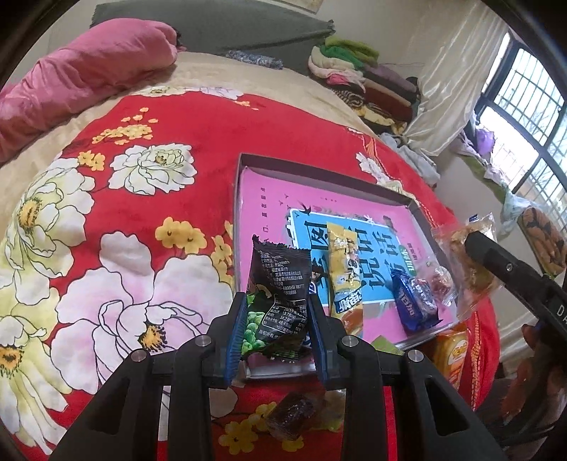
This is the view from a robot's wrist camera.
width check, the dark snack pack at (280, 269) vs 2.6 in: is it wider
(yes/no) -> No
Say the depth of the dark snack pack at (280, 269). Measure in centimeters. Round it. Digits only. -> 10
